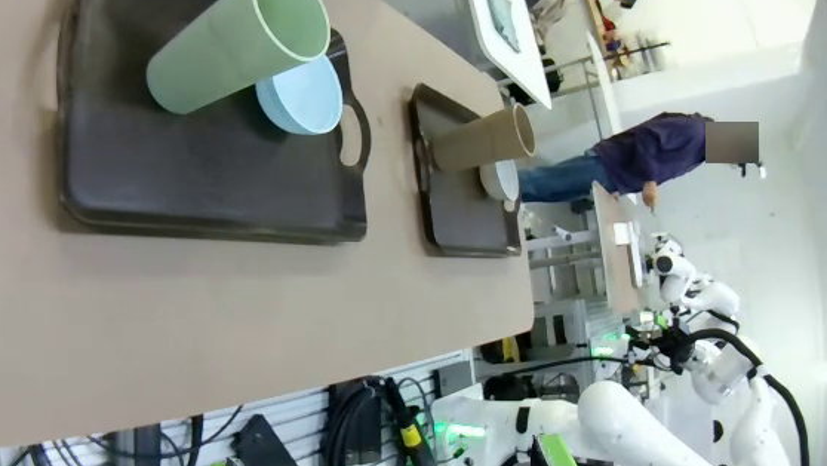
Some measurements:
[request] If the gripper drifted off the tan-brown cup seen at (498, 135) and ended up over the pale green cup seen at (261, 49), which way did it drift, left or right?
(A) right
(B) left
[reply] (B)
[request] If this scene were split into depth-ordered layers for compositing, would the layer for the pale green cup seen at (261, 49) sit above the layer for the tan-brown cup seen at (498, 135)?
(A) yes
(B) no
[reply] (A)
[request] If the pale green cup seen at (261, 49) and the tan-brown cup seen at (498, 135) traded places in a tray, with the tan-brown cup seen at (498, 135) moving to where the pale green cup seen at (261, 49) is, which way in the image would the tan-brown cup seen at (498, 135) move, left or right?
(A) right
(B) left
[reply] (B)
